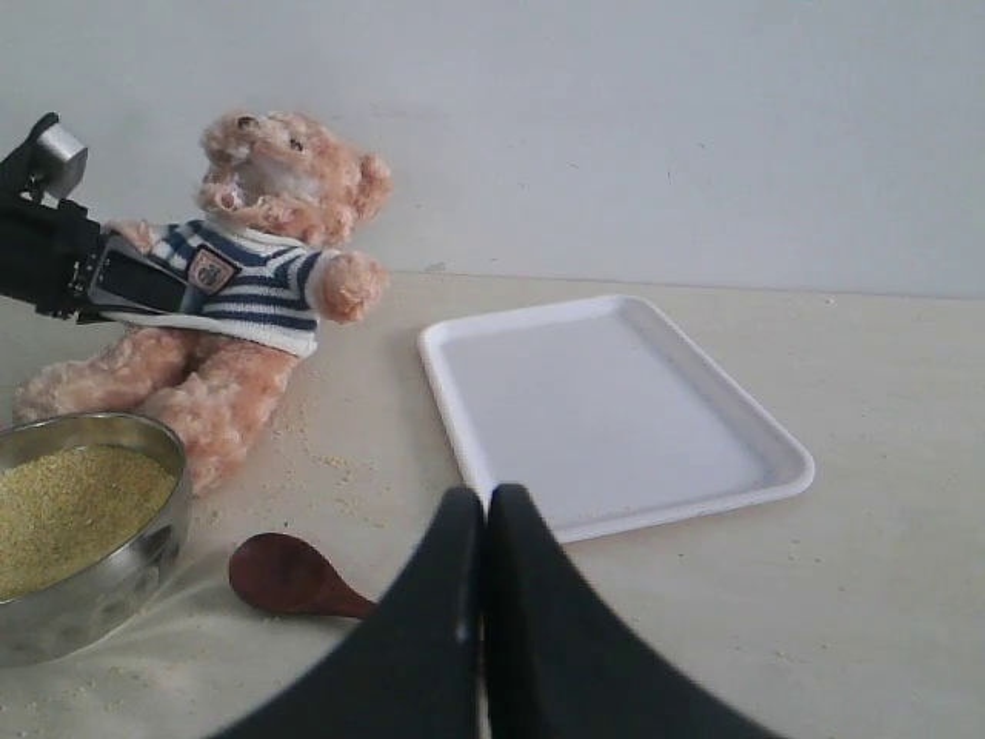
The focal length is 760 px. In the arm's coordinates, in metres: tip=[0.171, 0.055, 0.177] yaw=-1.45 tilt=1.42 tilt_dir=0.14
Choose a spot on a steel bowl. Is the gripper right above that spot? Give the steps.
Steel bowl: at (50, 622)
Going straight down, the gripper lands: below the image
Error right in the image ≈ -0.186 m
Error up in the image ≈ 0.125 m
Image right, in the arm's axes = (cos(yaw), sin(yaw)) = (cos(-1.45), sin(-1.45)) = (0.121, -0.993)
Image up, in the arm's axes = (-sin(yaw), cos(yaw)) = (0.993, 0.121)
Move = error right × image right + error up × image up = -0.186 × (0.121, -0.993) + 0.125 × (0.993, 0.121) = (0.102, 0.200) m
Goal = tip + move = (0.171, 0.055) + (0.102, 0.200) = (0.273, 0.255) m
Distance to move = √(0.102² + 0.200²) = 0.225 m
Lined up (within 0.02 m)? 0.225 ≥ 0.02, so no
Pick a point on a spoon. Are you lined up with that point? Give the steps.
Spoon: at (279, 573)
Going straight down, the gripper lands: below the image
Error right in the image ≈ -0.114 m
Error up in the image ≈ 0.182 m
Image right, in the arm's axes = (cos(yaw), sin(yaw)) = (cos(-1.45), sin(-1.45)) = (0.121, -0.993)
Image up, in the arm's axes = (-sin(yaw), cos(yaw)) = (0.993, 0.121)
Move = error right × image right + error up × image up = -0.114 × (0.121, -0.993) + 0.182 × (0.993, 0.121) = (0.167, 0.135) m
Goal = tip + move = (0.171, 0.055) + (0.167, 0.135) = (0.338, 0.190) m
Distance to move = √(0.167² + 0.135²) = 0.215 m
Lined up (within 0.02 m)? 0.215 ≥ 0.02, so no
